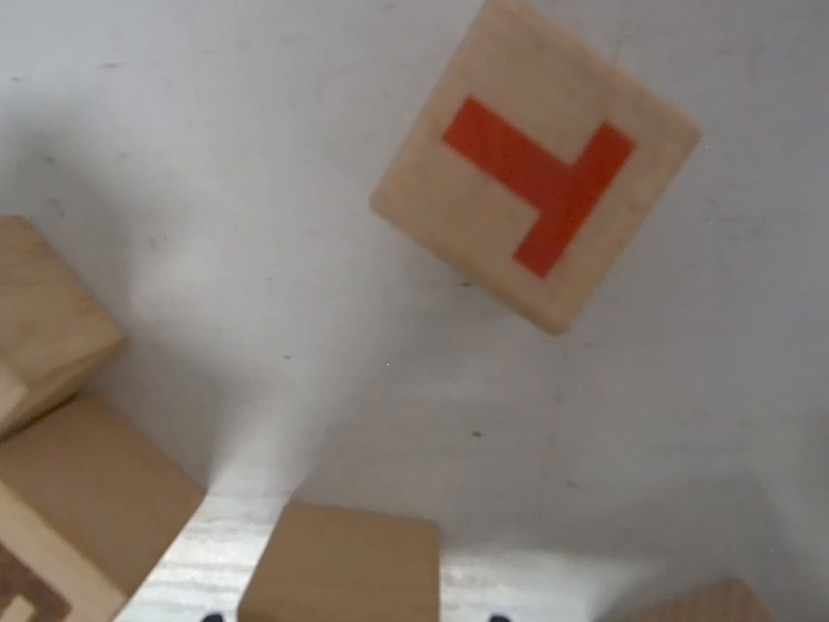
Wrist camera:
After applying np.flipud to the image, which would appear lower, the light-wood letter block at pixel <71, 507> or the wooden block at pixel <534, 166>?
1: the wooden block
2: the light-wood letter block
1
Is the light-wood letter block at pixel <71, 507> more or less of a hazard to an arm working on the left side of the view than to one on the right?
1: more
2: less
1
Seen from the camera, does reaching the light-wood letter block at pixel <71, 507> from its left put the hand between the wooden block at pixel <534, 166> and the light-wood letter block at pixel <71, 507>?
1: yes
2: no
2
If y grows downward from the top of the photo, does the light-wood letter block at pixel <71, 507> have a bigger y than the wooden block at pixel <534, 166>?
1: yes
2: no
1
